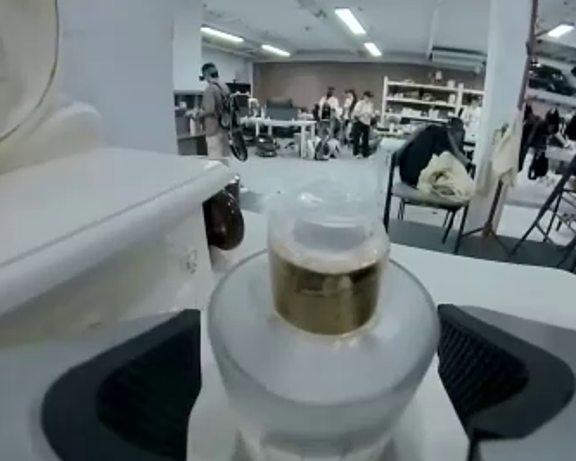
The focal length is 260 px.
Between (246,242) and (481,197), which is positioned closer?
(246,242)

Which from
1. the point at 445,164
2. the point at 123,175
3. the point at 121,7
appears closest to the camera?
the point at 123,175

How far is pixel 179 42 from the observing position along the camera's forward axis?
301.8cm

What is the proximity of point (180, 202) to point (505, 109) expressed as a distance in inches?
70.81

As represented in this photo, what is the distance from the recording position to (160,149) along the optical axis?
0.286 meters

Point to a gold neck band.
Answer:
(326,292)

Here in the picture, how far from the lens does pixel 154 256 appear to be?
5.33 inches

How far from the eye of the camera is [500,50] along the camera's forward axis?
3.493 feet

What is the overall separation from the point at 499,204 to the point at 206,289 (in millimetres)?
1824

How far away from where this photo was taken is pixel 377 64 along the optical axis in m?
4.097

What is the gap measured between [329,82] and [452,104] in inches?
96.18

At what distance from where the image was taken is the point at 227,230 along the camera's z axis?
8.00 inches

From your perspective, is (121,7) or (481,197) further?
(481,197)

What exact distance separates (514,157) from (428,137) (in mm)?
553

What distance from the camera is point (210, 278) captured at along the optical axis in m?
0.193

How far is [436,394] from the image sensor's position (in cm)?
11.7

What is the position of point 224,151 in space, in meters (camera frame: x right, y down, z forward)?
(-0.882, -1.053, 3.394)

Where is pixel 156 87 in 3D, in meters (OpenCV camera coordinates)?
(-0.155, -0.157, 0.257)
